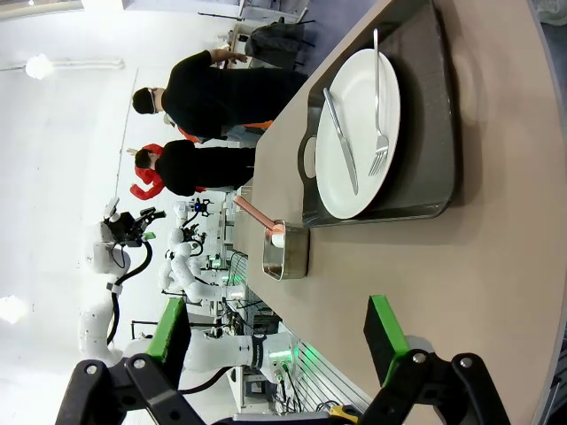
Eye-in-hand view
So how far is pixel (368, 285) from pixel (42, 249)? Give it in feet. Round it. Roughly 16ft
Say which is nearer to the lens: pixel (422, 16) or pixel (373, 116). Pixel (422, 16)
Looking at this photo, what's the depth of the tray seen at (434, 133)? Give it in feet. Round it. Roughly 1ft
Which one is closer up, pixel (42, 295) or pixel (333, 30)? Pixel (333, 30)
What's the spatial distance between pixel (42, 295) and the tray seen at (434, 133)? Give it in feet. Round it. Roughly 17ft
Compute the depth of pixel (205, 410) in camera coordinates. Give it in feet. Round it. Roughly 12ft
